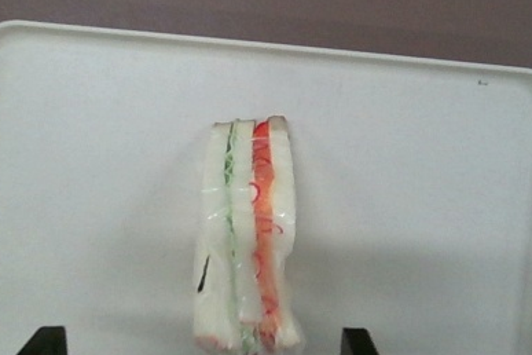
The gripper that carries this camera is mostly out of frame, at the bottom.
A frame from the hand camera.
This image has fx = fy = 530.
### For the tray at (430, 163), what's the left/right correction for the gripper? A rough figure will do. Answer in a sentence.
Measured left/right from the fingertips, the tray sits 13 cm right.

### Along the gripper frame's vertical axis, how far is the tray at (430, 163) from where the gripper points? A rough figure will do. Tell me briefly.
Go 3 cm up.

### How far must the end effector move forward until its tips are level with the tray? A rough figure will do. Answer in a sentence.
The axial distance from the jaws to the tray is 17 cm.

